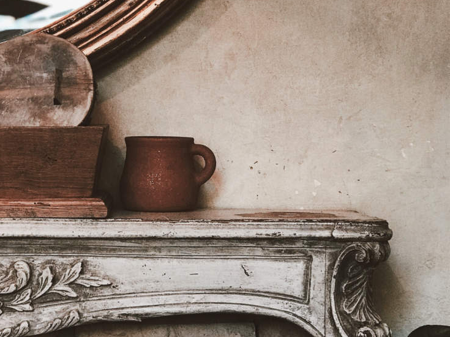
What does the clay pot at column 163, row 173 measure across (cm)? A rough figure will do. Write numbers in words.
thirteen centimetres
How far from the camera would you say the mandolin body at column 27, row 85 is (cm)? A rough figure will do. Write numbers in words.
one hundred eighteen centimetres
